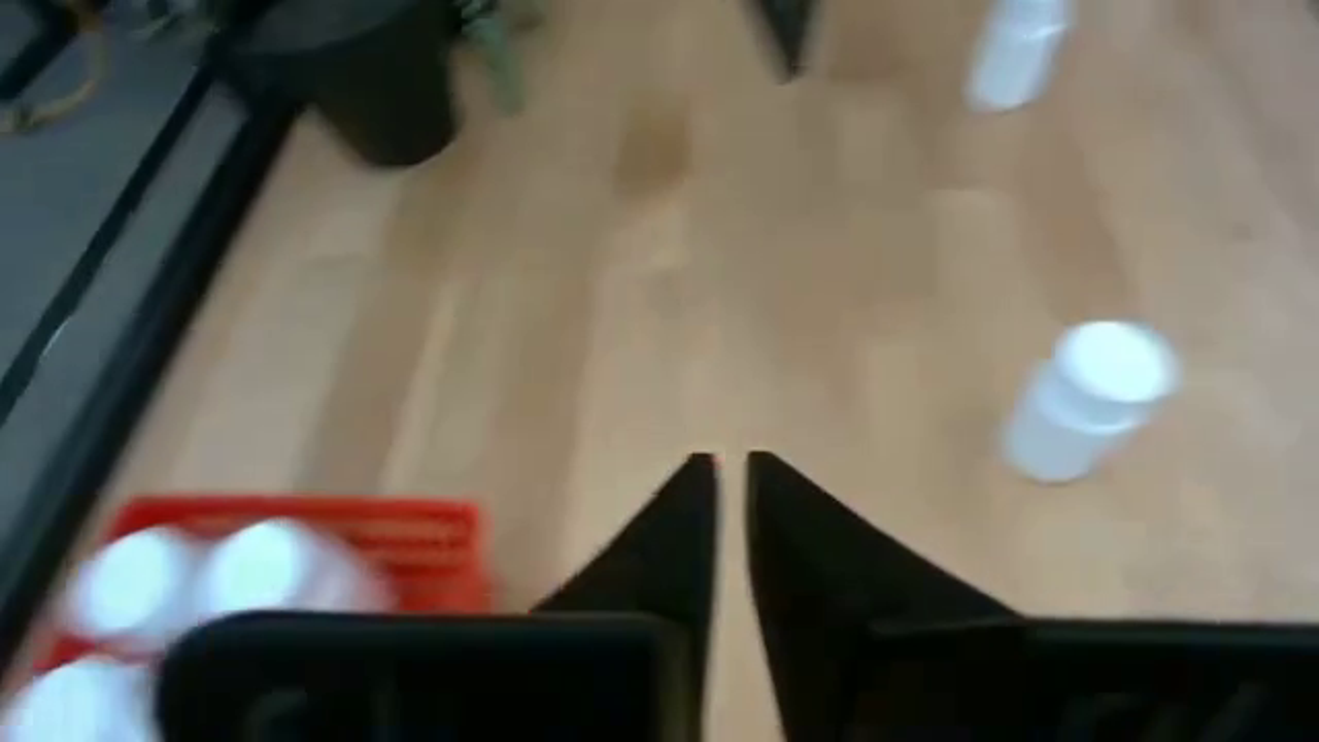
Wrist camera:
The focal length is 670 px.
Let me know the length of the small white cylindrical bottle @ [1093, 394]. Answer in a sentence.
=> I'd put the small white cylindrical bottle @ [1093, 394] at 7.6 centimeters.
